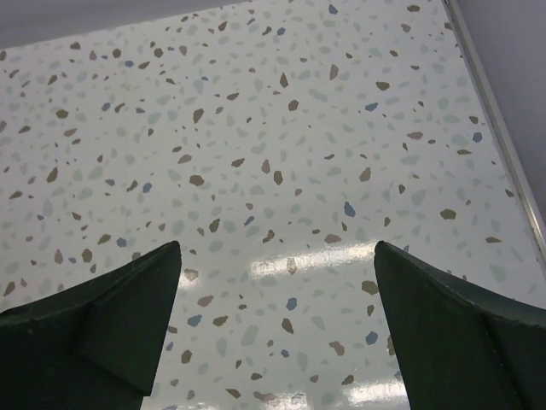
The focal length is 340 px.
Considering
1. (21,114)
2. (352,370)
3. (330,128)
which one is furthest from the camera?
(21,114)

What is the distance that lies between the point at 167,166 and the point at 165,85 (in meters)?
0.135

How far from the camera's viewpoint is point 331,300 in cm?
40.3

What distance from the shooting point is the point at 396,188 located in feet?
1.428

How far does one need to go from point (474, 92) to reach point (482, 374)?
49.6 centimetres

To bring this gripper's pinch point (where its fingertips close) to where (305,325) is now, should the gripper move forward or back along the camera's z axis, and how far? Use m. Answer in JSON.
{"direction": "forward", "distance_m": 0.249}

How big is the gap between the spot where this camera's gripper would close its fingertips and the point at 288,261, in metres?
0.276

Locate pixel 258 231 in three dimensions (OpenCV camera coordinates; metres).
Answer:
(-0.028, 0.027, 0.435)

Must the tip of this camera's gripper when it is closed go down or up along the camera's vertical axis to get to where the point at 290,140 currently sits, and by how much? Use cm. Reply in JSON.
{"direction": "up", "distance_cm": 11.5}

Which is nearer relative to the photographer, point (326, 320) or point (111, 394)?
point (111, 394)

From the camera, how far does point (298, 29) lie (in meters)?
0.520

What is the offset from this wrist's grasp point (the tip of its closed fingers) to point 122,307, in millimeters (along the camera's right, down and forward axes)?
(-43, 10, -55)

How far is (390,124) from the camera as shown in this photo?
1.514ft

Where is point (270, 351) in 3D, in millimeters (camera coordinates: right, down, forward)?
(-11, 166, 393)

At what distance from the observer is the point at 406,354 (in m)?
0.113

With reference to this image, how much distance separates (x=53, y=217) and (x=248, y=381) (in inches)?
13.71

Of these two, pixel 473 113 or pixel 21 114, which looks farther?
pixel 21 114

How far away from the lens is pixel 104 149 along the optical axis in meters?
0.490

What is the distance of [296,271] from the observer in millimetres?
417

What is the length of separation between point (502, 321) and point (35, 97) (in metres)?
0.665

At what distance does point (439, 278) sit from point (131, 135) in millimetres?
492

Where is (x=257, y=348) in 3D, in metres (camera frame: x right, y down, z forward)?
(-0.027, 0.163, 0.395)

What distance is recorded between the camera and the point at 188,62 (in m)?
0.521

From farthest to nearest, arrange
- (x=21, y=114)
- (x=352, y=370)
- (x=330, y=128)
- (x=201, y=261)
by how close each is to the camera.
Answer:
(x=21, y=114) → (x=330, y=128) → (x=201, y=261) → (x=352, y=370)

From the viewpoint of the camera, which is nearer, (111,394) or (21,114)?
(111,394)

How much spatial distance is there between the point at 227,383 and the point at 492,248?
0.356m

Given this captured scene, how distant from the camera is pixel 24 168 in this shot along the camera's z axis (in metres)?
0.493
